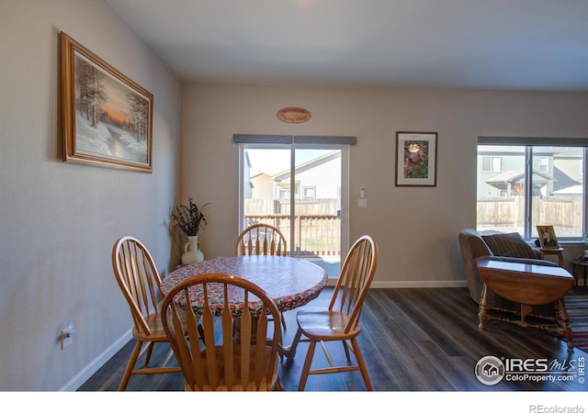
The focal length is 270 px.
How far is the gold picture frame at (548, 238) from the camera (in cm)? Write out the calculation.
Endpoints: (547, 224), (547, 248)
True size ≈ 26.5 cm
Apparent size = 248 - 224 = 24 px
Distance from the camera = focal length · true size / apparent size = 270 · 26.5 / 24 = 298.1 cm
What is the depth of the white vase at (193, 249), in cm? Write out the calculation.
Endpoints: (192, 236), (192, 264)
True size ≈ 31.3 cm
Apparent size = 264 - 236 = 28 px
Distance from the camera = focal length · true size / apparent size = 270 · 31.3 / 28 = 301.8 cm
